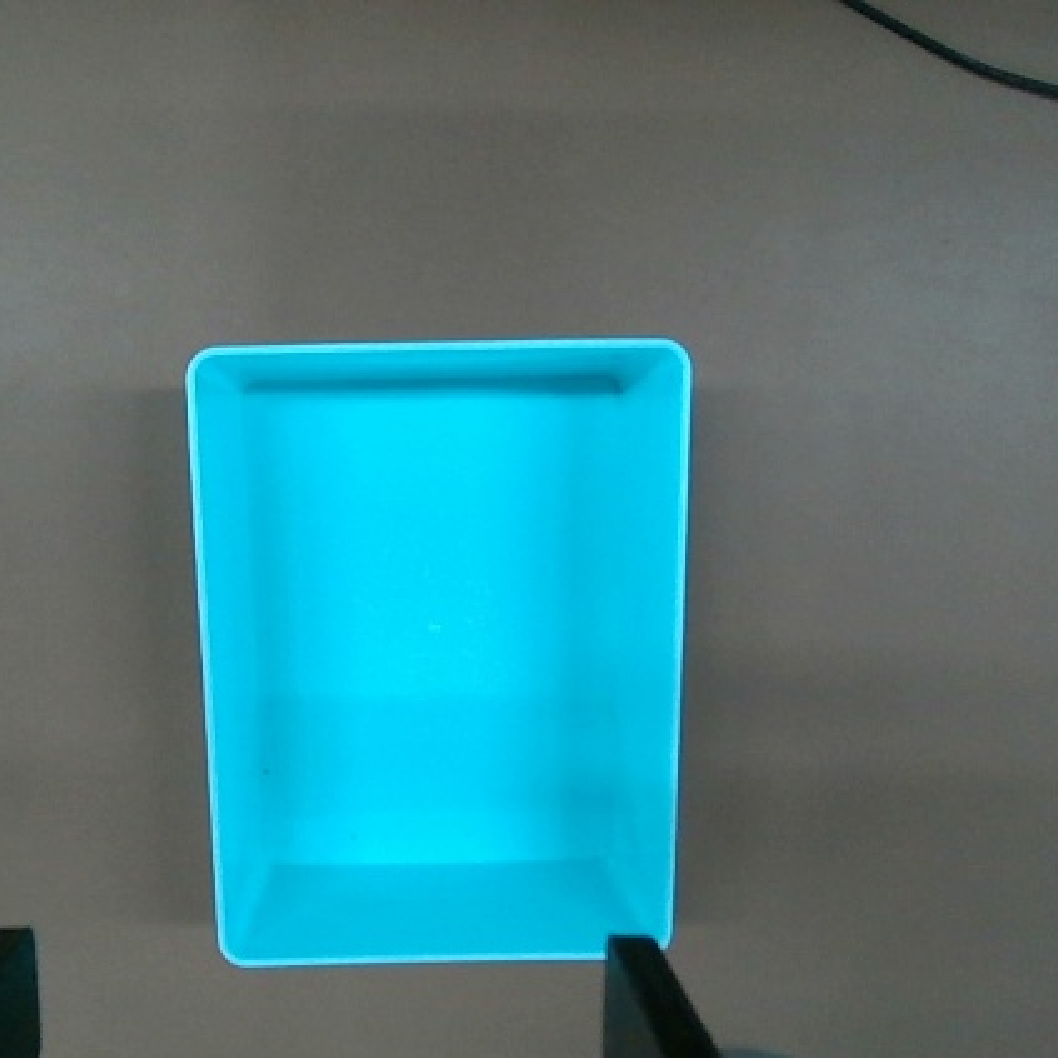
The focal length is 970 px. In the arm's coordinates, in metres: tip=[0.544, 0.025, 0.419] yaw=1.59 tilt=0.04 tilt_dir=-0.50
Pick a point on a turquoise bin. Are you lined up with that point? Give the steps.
Turquoise bin: pixel (441, 526)
Going straight down, the gripper lands at: (381, 602)
Offset right in the picture ≈ 0.036 m
Offset up in the picture ≈ 0.044 m
Picture right, in the arm's axes = (cos(yaw), sin(yaw)) = (cos(1.59), sin(1.59)) = (-0.019, 1.000)
Picture up, in the arm's axes = (-sin(yaw), cos(yaw)) = (-1.000, -0.019)
Move = offset right · picture right + offset up · picture up = 0.036 · (-0.019, 1.000) + 0.044 · (-1.000, -0.019) = (-0.045, 0.035) m
Target = tip + move = (0.544, 0.025) + (-0.045, 0.035) = (0.499, 0.060) m
Distance to move = √((-0.045)² + 0.035²) = 0.057 m
Lined up (within 0.02 m)? 0.057 ≥ 0.02, so no
